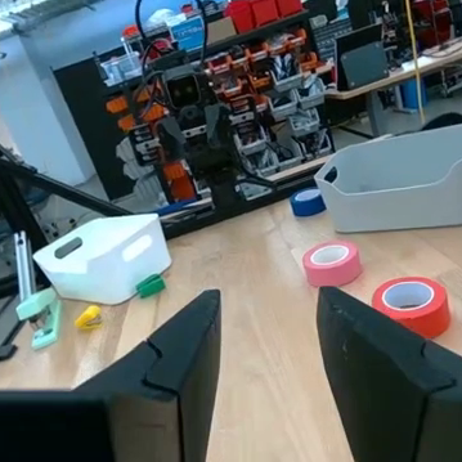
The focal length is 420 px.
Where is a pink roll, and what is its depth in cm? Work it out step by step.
Pixel: (332, 264)
Edge pixels: (305, 272), (358, 257)
Size in the image = √((358 − 305)² + (272 − 257)²) = 55 px
Actual size ≈ 5.9 cm
Depth = focal length × actual size ÷ size in the image = 420 × 5.9 ÷ 55 = 45.1 cm
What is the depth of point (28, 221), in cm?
74.6
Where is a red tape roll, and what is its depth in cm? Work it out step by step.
Pixel: (409, 299)
Edge pixels: (384, 283), (450, 321)
Size in the image = √((450 − 384)² + (321 − 283)²) = 76 px
Actual size ≈ 6.2 cm
Depth = focal length × actual size ÷ size in the image = 420 × 6.2 ÷ 76 = 34.3 cm
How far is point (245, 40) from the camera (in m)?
2.171
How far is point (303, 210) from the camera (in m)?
0.653
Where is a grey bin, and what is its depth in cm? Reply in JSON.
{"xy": [433, 189], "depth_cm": 46.2}
